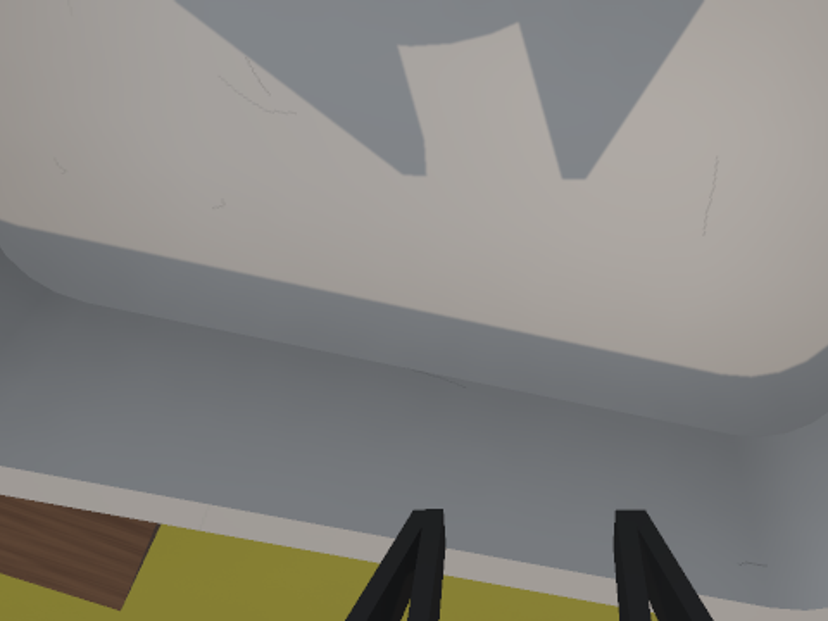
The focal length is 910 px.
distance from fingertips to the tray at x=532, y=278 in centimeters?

6.1cm

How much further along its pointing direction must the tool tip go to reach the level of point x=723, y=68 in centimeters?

5.8cm

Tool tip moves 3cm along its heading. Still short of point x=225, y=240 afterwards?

Yes

